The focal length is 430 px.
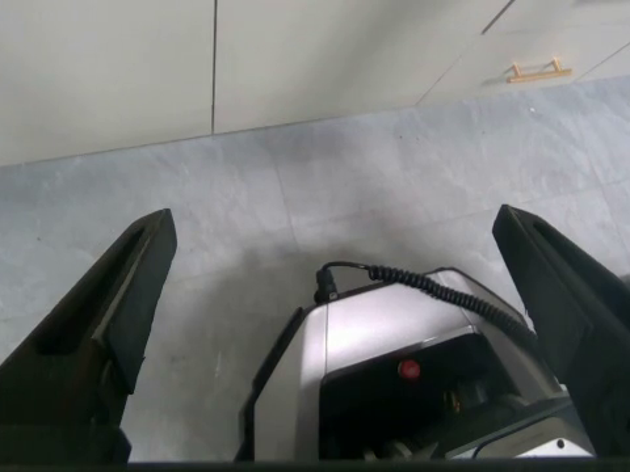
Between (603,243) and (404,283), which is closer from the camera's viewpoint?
(404,283)

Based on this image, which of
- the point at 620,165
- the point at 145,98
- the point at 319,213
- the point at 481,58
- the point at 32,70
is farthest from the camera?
the point at 620,165

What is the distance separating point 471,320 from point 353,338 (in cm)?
18.3

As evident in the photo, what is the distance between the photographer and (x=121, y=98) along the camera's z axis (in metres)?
0.541

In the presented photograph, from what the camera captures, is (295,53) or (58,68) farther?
(295,53)

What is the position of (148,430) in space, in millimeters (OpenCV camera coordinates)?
(-283, 331, 716)

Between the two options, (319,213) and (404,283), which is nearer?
(404,283)

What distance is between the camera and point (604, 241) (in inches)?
40.17

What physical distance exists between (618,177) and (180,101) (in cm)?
105.8

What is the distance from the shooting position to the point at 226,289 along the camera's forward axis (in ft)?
2.610

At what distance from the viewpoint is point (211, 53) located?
504 millimetres

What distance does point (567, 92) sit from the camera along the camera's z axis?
1.091 m

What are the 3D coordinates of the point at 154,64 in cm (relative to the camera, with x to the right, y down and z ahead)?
(-18.6, -19.8, 49.2)

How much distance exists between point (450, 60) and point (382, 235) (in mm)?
350

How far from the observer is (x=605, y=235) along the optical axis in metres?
1.026

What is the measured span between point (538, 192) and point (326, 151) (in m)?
0.518

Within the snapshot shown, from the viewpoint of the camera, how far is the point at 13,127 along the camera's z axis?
1.774ft

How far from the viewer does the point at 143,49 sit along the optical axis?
0.462 metres

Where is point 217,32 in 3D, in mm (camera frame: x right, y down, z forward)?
(-108, -223, 469)

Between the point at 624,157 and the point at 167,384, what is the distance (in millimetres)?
1187

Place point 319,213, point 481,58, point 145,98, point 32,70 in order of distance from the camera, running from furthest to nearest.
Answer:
1. point 319,213
2. point 481,58
3. point 145,98
4. point 32,70

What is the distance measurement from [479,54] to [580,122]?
54.0cm

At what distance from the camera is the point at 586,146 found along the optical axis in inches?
42.38
